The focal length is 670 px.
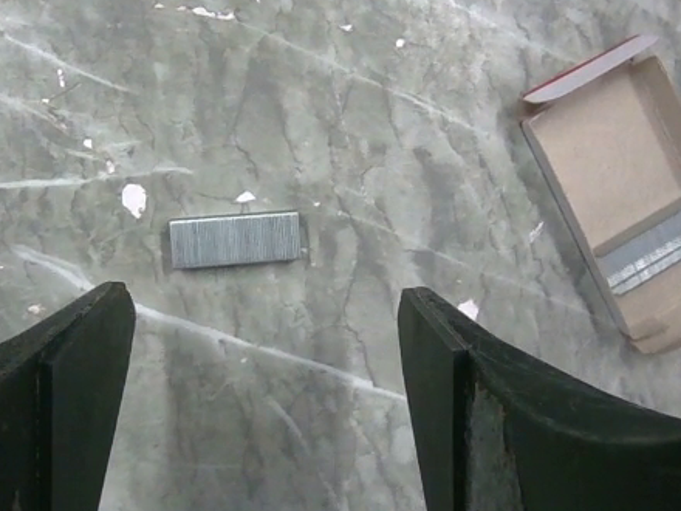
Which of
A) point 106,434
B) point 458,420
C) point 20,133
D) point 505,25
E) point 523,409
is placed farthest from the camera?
point 505,25

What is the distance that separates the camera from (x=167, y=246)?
6.84 inches

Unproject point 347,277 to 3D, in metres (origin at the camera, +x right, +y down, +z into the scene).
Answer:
(0.001, 0.006, 0.183)

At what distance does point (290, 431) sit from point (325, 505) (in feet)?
0.076

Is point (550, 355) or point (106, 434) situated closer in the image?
point (106, 434)

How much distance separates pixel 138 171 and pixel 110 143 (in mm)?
10

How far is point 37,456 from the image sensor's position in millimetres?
94

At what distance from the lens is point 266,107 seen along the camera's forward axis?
0.175 m

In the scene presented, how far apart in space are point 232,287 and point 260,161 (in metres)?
0.034

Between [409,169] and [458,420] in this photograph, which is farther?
[409,169]

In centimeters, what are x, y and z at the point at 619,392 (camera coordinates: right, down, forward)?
(7.9, 3.9, 20.0)

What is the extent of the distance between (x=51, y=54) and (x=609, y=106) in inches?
5.96

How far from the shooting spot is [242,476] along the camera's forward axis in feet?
0.598

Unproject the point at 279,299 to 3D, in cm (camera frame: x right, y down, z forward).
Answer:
(-1.7, 1.2, 18.0)

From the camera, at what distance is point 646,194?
195 mm

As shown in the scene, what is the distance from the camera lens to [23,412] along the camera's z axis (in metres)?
0.089

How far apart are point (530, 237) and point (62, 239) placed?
4.96 inches

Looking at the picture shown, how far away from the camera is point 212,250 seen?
172 mm

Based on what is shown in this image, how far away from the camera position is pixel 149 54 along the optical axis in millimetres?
168

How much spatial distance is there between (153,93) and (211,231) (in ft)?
0.128

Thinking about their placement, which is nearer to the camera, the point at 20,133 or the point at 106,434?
the point at 106,434

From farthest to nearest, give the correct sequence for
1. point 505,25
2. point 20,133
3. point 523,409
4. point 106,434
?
1. point 505,25
2. point 20,133
3. point 106,434
4. point 523,409

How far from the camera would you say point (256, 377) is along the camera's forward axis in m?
0.181
